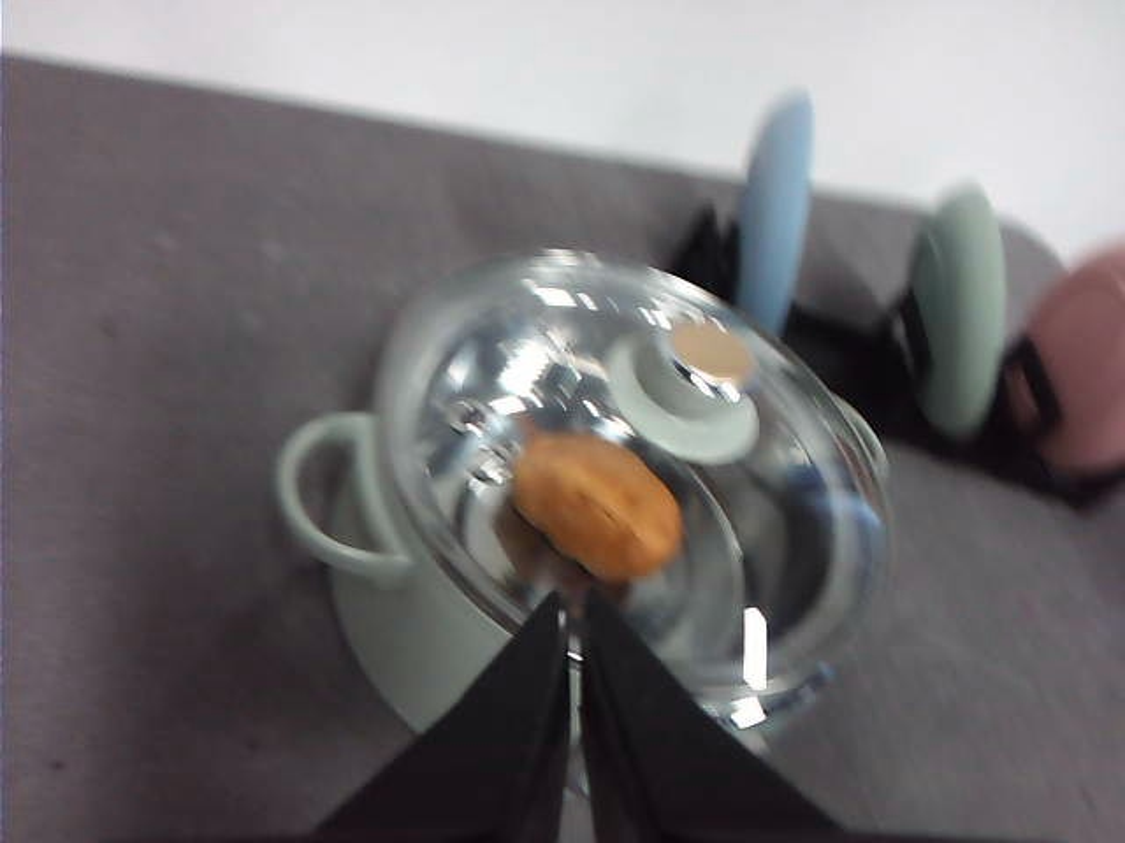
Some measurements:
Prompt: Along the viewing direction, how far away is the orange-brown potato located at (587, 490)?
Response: 38.3 centimeters.

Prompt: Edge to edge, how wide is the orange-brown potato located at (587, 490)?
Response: 6.1 centimeters.

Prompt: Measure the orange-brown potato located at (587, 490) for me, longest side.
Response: 9.0 centimeters.

